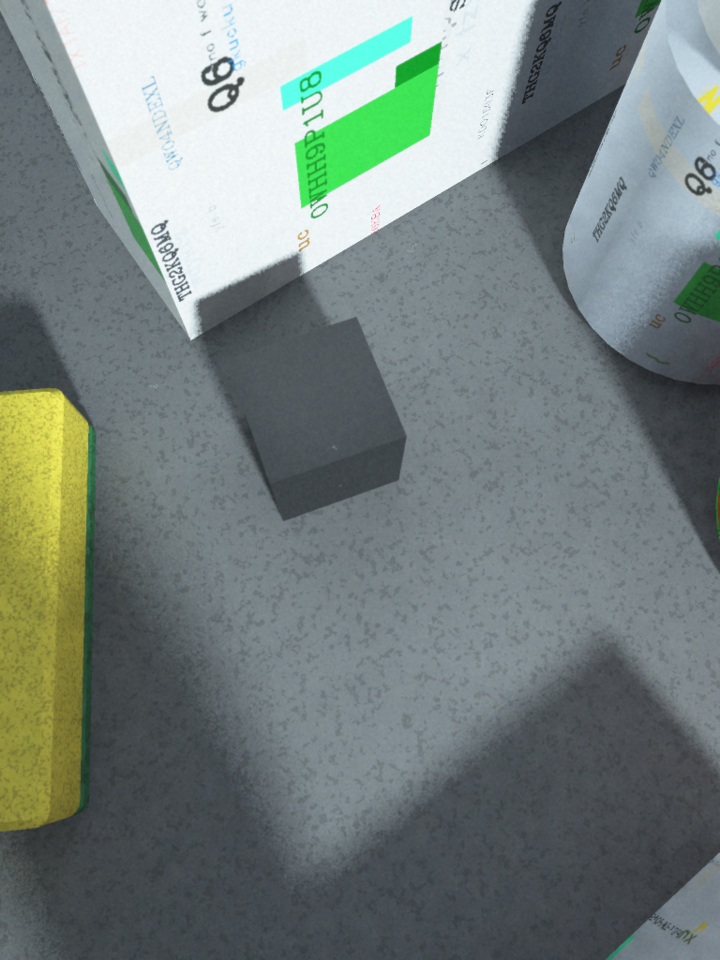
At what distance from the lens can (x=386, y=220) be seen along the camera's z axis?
0.247 meters

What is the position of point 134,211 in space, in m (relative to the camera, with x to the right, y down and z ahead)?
(-0.053, -0.063, 0.178)

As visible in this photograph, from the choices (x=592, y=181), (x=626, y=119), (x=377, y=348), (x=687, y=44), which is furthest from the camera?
(x=377, y=348)

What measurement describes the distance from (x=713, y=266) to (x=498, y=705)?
12.3 centimetres

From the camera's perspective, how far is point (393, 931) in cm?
18.7

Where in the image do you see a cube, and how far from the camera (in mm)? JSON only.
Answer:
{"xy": [320, 417], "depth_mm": 190}

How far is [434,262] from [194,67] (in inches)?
4.32

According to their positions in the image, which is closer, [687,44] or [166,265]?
[687,44]

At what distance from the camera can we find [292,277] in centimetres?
24.1

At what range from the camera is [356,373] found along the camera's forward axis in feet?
0.635

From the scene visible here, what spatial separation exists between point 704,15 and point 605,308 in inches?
3.23

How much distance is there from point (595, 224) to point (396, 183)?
62 mm

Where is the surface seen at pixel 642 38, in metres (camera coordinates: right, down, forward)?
(0.094, -0.146, 0.249)

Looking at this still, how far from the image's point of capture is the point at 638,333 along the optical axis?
0.216 meters

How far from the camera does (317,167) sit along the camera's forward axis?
0.203 metres

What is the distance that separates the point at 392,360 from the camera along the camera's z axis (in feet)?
0.770

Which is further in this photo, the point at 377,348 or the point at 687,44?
the point at 377,348

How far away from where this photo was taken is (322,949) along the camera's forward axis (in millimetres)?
185
